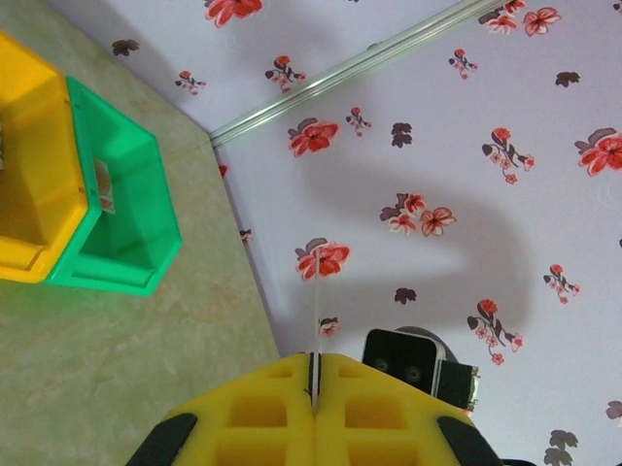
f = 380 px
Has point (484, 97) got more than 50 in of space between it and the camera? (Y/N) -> N
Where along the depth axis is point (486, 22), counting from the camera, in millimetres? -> 799 mm from the camera.
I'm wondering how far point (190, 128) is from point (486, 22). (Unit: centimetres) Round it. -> Best guess: 66 cm.
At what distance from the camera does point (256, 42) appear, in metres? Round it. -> Roughly 0.70 m.
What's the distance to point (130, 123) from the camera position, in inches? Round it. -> Point (130, 123) sits about 16 in away.
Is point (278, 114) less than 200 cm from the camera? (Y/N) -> Y
